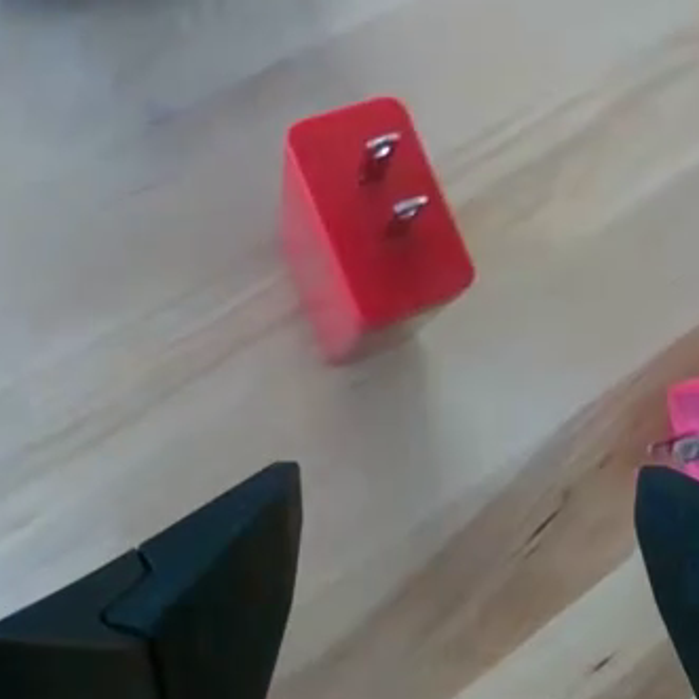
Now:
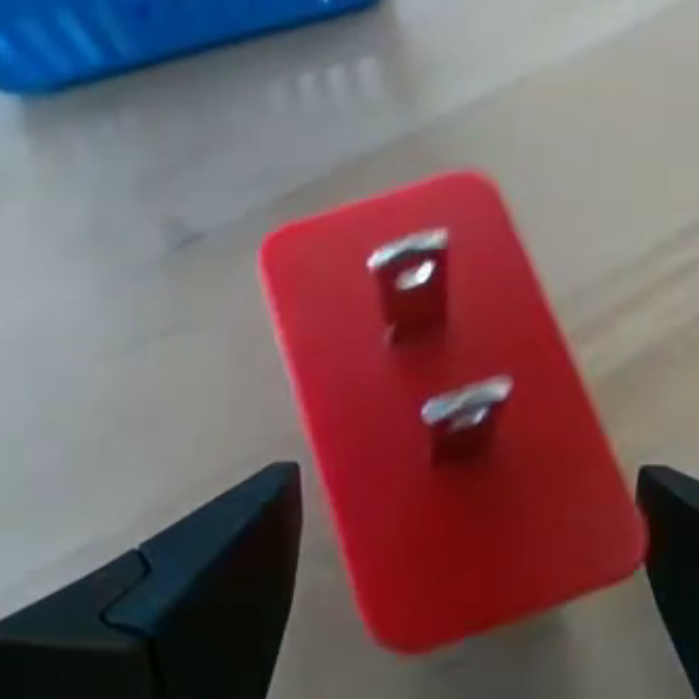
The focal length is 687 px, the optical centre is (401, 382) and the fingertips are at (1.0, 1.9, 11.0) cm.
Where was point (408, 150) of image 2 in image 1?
[317, 61]
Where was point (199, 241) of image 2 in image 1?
[170, 120]
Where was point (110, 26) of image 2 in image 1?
out of view
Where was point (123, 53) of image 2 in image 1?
out of view
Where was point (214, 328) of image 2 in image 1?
[190, 184]
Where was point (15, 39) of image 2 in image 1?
out of view
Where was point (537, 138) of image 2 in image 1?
[401, 57]
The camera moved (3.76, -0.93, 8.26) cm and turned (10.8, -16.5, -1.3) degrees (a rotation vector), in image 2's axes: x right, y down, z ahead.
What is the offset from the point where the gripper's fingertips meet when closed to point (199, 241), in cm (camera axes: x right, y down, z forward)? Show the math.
Same point in image 1: (170, 120)
Lens distortion: small
Corrected for the turn = (170, 120) rotated by (-10.8, 16.5, 1.3) degrees = (386, 267)
Parallax in x = 386 − 199 = 187 px
Pixels from centre = 386 − 401 = -15 px
Depth = (focal length × move right − pixels from centre × move ahead) / parallax = (687 × 3.76 − (-15) × 8.26) / 187 = (2583.12 − (-123.9)) / 187 = 2707.02 / 187 = 14.5 cm
Right of the camera = (x − centre x) × depth / focal length = (199 − 401) × 14.5 / 687 = -4.3 cm
Down from the camera = (y − centre y) × depth / focal length = (241 − 382) × 14.5 / 687 = -3.0 cm
From the fingertips = (right, down, depth) − fingertips = (-4.3, -3.0, 14.5) − (1.0, 1.9, 11.0) = (-5.3, -4.9, 3.5) cm
Between the fingers? no
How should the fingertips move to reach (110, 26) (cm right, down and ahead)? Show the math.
Same point in image 1: out of view, so can't triangulate
Depth ≈ 13.2 cm
Right of the camera = (x − centre x) × depth / focal length = (110 − 401) × 13.2 / 687 = -5.6 cm
Down from the camera = (y − centre y) × depth / focal length = (26 − 382) × 13.2 / 687 = -6.8 cm
From the fingertips = (right, down, depth) − fingertips = (-5.6, -6.8, 13.2) − (1.0, 1.9, 11.0) = (-6.6, -8.7, 2.2) cm
Between the fingers? no
